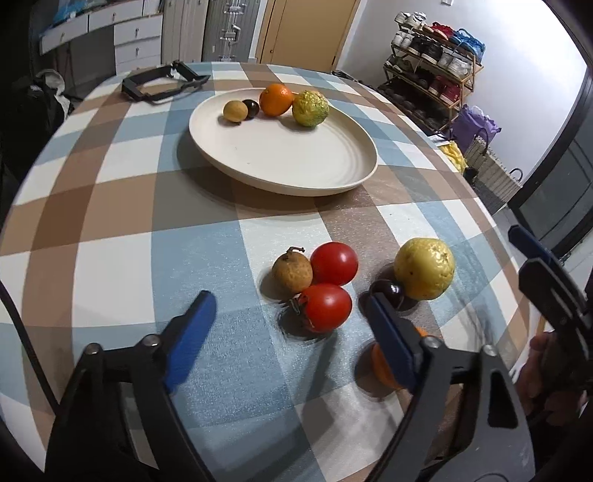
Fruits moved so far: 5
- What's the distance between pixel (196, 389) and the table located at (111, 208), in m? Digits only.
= 0.147
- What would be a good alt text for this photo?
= A gripper reaches over a checkered tablecloth with small fruits and a plate on it.
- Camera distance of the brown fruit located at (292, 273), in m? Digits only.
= 0.125
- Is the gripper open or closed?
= It is open.
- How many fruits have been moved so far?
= 5 fruits
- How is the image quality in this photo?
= The scene is evenly lit and mostly clear, with the objects on the table easy to make out.
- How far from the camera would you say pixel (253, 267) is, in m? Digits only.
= 0.146
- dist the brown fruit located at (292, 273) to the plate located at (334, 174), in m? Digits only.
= 0.128
